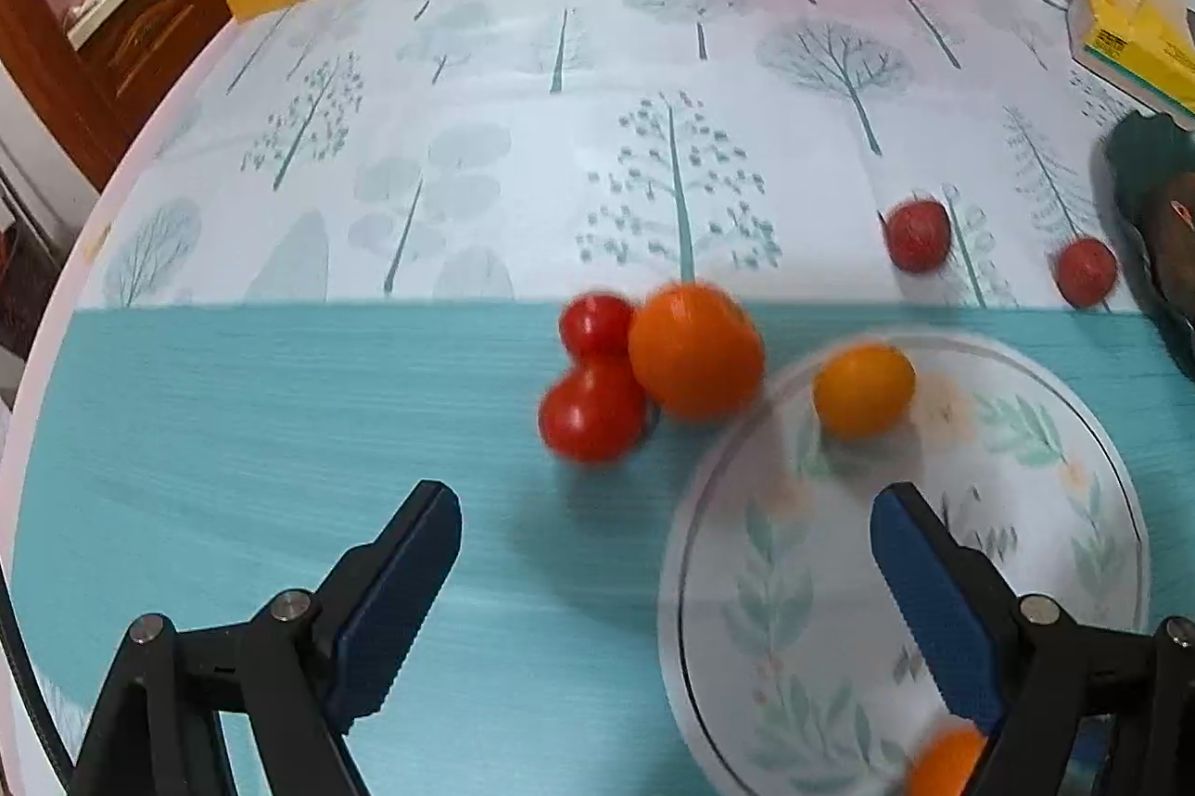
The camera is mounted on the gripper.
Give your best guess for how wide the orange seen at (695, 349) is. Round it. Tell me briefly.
Approximately 4 cm.

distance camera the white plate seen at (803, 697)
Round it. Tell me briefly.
About 15 cm.

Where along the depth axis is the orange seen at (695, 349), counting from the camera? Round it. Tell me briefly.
17 cm from the camera.

